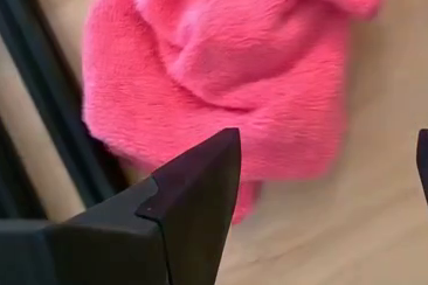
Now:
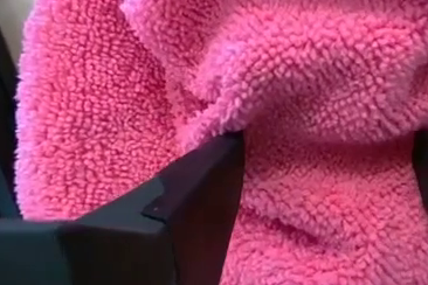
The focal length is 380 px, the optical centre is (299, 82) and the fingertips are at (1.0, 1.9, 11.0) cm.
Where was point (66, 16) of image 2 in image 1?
[105, 18]
